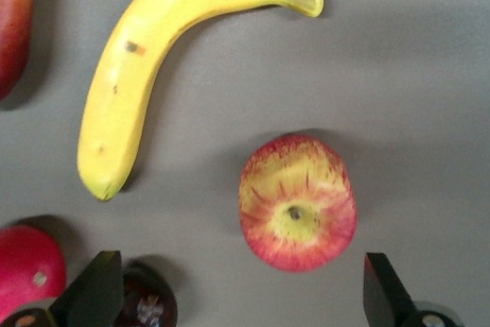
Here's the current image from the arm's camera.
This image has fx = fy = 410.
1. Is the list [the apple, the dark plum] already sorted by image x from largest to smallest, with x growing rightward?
yes
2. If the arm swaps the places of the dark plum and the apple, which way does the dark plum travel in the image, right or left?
right
